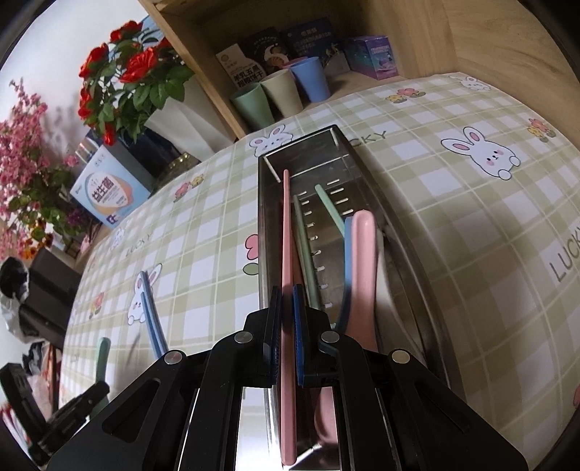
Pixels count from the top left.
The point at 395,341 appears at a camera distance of 104 mm.
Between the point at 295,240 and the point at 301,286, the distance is 87 mm.
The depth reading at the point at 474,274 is 114 mm.
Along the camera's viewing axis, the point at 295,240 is 201 mm out.
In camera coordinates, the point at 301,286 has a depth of 118 mm.
